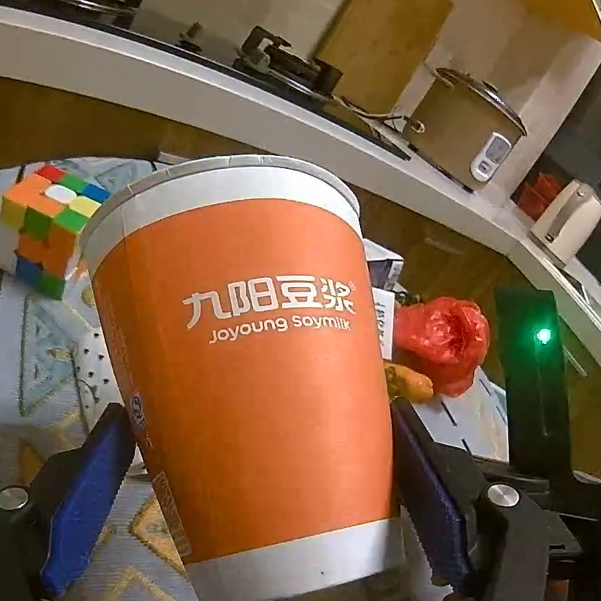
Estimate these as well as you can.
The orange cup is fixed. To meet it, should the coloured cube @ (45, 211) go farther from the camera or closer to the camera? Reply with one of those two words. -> Closer.
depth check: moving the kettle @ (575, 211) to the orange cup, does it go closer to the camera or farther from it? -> Closer.
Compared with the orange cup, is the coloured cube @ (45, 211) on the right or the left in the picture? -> Left.
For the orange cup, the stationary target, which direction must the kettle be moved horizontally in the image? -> Left.
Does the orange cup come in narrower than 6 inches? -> Yes.
